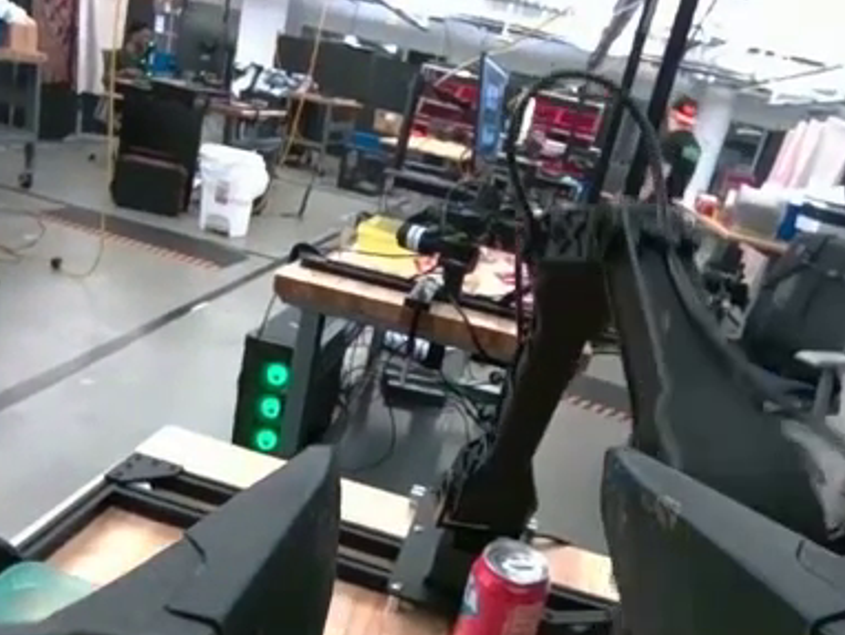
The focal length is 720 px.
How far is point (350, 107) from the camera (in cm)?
543.3
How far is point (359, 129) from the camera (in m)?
5.55
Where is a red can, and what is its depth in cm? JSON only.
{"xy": [509, 583], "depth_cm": 56.8}
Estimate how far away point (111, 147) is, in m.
5.44
